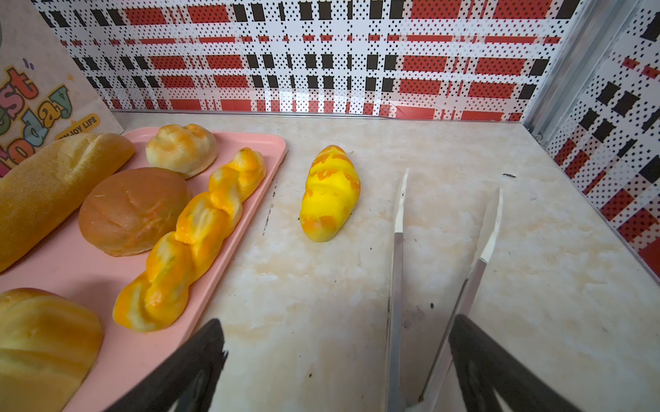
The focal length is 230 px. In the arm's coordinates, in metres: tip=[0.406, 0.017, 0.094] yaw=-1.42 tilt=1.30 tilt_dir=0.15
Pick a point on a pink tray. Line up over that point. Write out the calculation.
Pink tray: pixel (65, 266)
Going straight down, the gripper lands at: (335, 385)
Offset right in the picture ≈ -0.252 m
Offset up in the picture ≈ 0.088 m
Picture right, in the arm's axes = (cos(yaw), sin(yaw)) = (cos(-1.42), sin(-1.42)) = (0.150, -0.989)
Picture up, in the arm's axes = (-sin(yaw), cos(yaw)) = (0.989, 0.150)
Move = offset right × picture right + offset up × picture up = -0.252 × (0.150, -0.989) + 0.088 × (0.989, 0.150) = (0.049, 0.262) m
New position = tip + move = (0.406, 0.017) + (0.049, 0.262) = (0.455, 0.279) m
Distance to move = √(0.049² + 0.262²) = 0.267 m
Lined up to begin with (within 0.02 m)? 0.267 ≥ 0.02, so no
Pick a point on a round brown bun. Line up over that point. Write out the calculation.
Round brown bun: pixel (134, 205)
Going straight down, the gripper lands at: (335, 385)
Offset right in the picture ≈ -0.178 m
Offset up in the picture ≈ 0.117 m
Picture right, in the arm's axes = (cos(yaw), sin(yaw)) = (cos(-1.42), sin(-1.42)) = (0.150, -0.989)
Picture up, in the arm's axes = (-sin(yaw), cos(yaw)) = (0.989, 0.150)
Move = offset right × picture right + offset up × picture up = -0.178 × (0.150, -0.989) + 0.117 × (0.989, 0.150) = (0.089, 0.194) m
New position = tip + move = (0.406, 0.017) + (0.089, 0.194) = (0.495, 0.211) m
Distance to move = √(0.089² + 0.194²) = 0.213 m
Lined up to begin with (within 0.02 m)? 0.213 ≥ 0.02, so no
